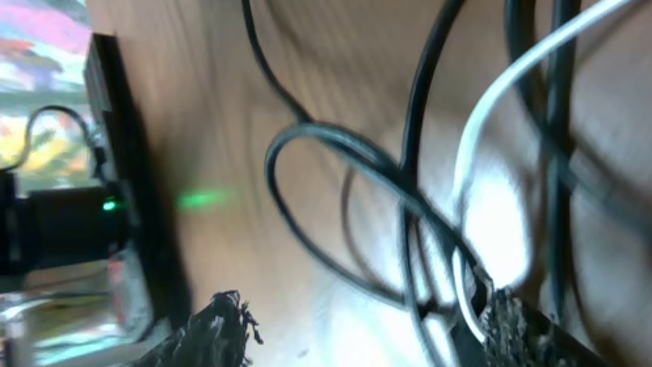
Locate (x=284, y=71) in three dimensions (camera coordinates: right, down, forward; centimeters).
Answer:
(-2.1, -5.7, 21.7)

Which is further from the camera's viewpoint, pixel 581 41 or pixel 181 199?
pixel 181 199

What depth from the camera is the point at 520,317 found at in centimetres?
8.0

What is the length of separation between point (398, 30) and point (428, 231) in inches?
2.98

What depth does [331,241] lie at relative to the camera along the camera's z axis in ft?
0.641

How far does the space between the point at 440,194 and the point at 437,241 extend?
0.017 m

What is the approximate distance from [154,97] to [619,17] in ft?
1.129

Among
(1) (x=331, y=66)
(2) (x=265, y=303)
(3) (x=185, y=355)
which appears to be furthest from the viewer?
(2) (x=265, y=303)

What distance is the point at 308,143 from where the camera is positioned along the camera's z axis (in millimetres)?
204

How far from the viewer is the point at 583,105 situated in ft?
0.357

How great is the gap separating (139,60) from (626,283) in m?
0.399

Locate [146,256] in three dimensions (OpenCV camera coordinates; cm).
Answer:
(-13.9, 5.7, 34.2)

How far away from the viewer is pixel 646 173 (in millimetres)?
99

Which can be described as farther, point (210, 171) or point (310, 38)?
point (210, 171)

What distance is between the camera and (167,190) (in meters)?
0.357

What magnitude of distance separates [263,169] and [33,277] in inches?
8.39

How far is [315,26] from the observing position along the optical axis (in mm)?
195

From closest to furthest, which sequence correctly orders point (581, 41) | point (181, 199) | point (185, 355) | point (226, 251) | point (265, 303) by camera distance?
1. point (185, 355)
2. point (581, 41)
3. point (265, 303)
4. point (226, 251)
5. point (181, 199)

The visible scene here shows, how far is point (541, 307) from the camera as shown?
121 millimetres

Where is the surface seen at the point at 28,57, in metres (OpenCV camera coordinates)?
(-0.631, -0.270, 0.940)

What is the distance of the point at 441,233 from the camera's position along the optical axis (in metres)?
0.145

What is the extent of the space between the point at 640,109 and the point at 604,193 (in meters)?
0.023

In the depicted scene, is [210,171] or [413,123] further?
[210,171]
